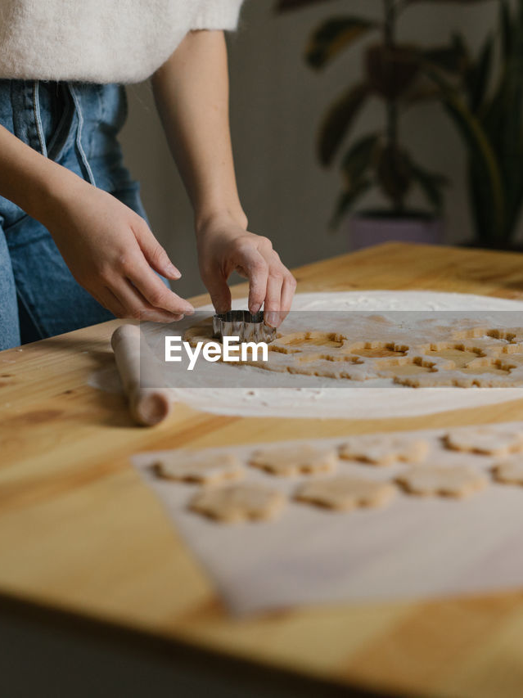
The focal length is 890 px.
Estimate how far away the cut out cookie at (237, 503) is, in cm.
52.6
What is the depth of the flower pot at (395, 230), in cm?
274.4
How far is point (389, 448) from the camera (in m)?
0.609
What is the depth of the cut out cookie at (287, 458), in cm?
59.2
